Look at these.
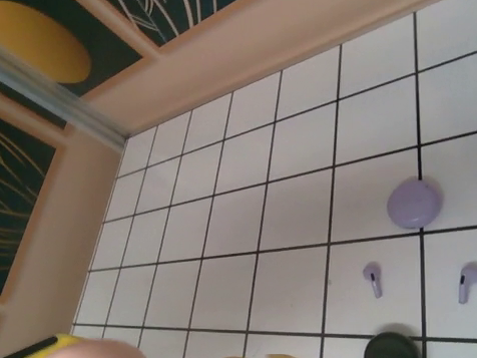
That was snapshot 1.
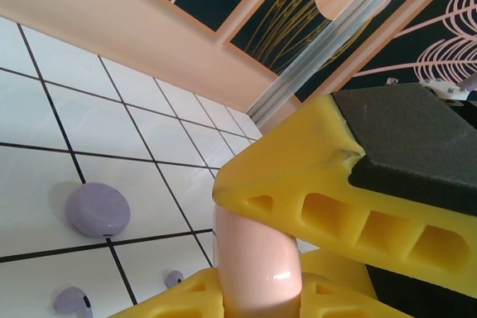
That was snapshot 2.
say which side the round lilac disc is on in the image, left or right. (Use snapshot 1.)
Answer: right
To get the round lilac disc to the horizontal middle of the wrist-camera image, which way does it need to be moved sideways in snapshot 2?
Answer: right
